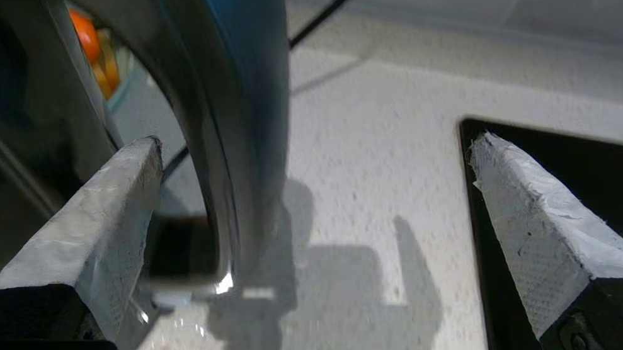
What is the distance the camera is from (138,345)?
239mm

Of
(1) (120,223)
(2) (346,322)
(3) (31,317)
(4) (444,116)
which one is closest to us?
(3) (31,317)

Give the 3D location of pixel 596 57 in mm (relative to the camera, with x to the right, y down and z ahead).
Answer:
(281, -116, 419)

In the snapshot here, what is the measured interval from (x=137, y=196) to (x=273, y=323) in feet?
0.609

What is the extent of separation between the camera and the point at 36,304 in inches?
2.56

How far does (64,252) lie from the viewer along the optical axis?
75 mm

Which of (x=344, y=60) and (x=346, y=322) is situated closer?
(x=346, y=322)

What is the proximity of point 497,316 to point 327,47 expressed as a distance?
260 mm

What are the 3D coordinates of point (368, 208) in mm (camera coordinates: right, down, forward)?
(43, 25, 317)

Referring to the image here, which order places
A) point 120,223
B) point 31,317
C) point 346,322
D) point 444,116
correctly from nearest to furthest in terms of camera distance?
point 31,317, point 120,223, point 346,322, point 444,116

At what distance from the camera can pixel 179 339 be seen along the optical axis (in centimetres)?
24.5

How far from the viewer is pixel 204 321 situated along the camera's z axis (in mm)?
253

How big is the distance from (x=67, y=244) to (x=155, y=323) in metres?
0.195

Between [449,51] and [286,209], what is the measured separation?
0.738 feet

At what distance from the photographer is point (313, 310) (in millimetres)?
269

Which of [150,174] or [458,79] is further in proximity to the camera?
[458,79]

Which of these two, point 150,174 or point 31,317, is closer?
point 31,317

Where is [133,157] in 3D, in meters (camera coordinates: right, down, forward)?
(-0.047, -0.005, 0.104)

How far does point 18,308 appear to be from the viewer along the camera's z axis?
64 millimetres

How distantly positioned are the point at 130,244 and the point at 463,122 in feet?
1.100

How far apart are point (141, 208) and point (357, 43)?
1.064 ft

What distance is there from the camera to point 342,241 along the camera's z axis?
0.299m

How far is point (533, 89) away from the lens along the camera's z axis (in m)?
0.393
